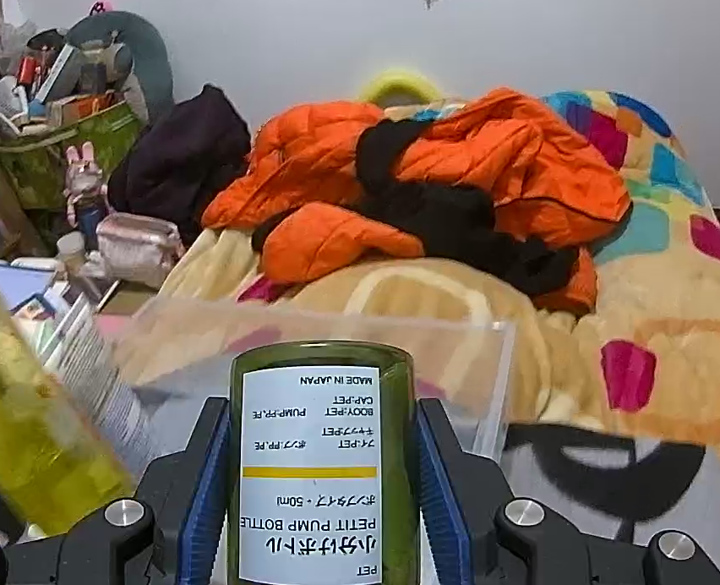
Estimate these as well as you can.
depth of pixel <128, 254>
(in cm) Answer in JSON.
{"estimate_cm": 97.2}
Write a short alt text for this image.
A gripper holding a labeled bottle upside down in a cluttered bedroom.
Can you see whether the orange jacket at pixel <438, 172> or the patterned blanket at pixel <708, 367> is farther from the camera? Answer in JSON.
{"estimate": "orange jacket"}
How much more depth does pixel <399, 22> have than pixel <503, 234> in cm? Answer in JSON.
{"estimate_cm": 93.9}
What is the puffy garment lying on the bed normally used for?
Keeping warm in cold weather
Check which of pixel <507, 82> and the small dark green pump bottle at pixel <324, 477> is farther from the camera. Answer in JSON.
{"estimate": "pixel <507, 82>"}
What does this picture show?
A gripper holds a small green bottle with a white label in front of a bed covered with a colorful blanket and an orange and black jacket, with clutter on the left.
